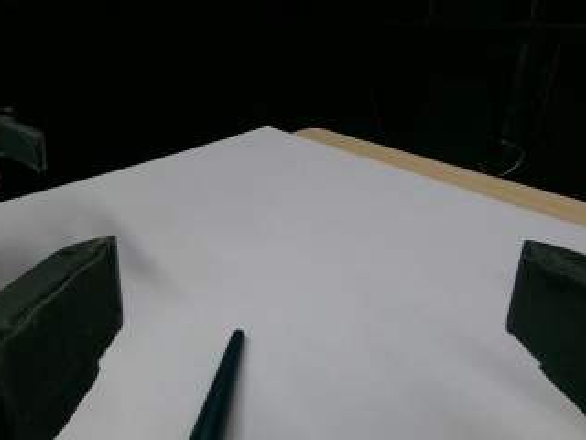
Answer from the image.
Question: Does point <189, 200> or point <475, 341> sit farther from the camera?
Answer: Point <189, 200>.

Question: How far is point <401, 281> from where the picture was taken?
Answer: About 29.6 centimeters.

Question: What distance separates point <475, 341> from point <548, 407>?
Answer: About 4.8 centimeters.

Question: Could you work out the distance between point <401, 281> and point <189, 200>?
Answer: About 24.6 centimeters.

Question: Not the pixel distance, the real one: how far is point <200, 215> from point <158, 217>?
Answer: About 4.4 centimeters.

Question: How far back from the lens is point <548, 407>?
Answer: About 20.4 centimeters.

